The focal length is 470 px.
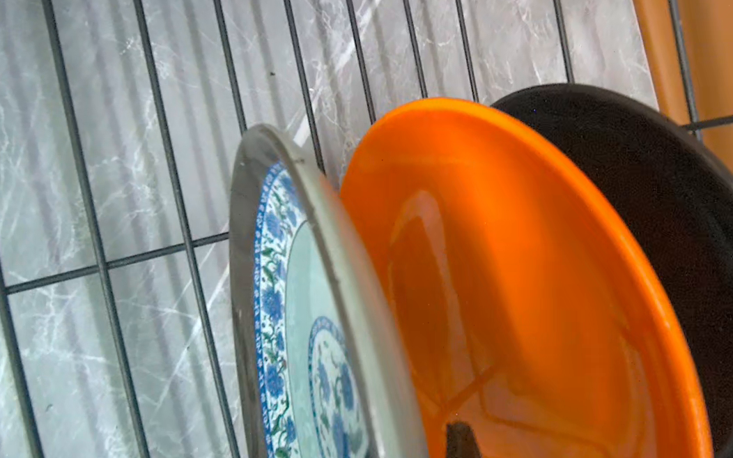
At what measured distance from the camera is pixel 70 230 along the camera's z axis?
0.625 feet

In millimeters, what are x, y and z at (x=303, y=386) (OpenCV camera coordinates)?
(-19, 48, 167)

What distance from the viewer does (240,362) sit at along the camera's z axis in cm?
20.6

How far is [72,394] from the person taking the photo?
0.632 ft

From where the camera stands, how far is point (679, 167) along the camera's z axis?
0.372ft

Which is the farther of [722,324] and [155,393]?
[155,393]

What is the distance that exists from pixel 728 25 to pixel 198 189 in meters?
0.32

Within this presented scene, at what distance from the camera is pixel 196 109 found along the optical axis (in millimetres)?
202

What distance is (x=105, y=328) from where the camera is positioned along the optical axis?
19.5cm

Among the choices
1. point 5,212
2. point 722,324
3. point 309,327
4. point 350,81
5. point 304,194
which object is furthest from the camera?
point 350,81

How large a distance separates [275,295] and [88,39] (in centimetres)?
11.6

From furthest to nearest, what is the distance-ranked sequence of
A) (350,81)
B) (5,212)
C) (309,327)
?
(350,81), (5,212), (309,327)

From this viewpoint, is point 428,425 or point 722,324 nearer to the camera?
point 722,324

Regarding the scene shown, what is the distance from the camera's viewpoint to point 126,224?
0.20 m

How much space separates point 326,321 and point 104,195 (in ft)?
0.35

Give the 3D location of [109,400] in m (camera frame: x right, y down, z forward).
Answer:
(-0.092, 0.058, 0.196)

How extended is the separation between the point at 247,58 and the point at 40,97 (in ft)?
0.24

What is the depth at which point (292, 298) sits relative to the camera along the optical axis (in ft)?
0.55

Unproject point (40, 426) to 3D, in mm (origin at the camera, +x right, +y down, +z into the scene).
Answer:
(-111, 63, 190)

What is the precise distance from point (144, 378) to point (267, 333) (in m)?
0.05

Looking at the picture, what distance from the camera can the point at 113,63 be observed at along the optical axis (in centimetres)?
19.3

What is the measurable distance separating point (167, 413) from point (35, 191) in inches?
3.57

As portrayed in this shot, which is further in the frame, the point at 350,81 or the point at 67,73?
the point at 350,81
